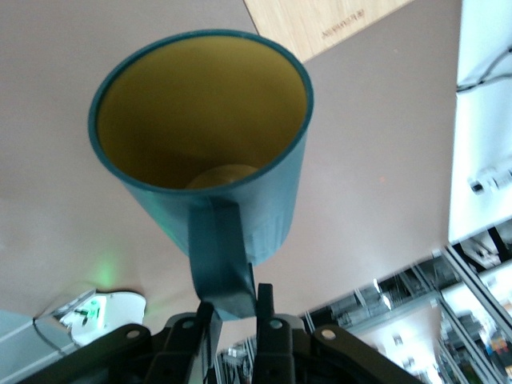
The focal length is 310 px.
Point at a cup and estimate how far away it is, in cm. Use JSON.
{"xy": [208, 144], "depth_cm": 17.2}
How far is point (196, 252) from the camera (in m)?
0.096
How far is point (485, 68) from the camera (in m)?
0.634
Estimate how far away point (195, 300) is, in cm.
99.5
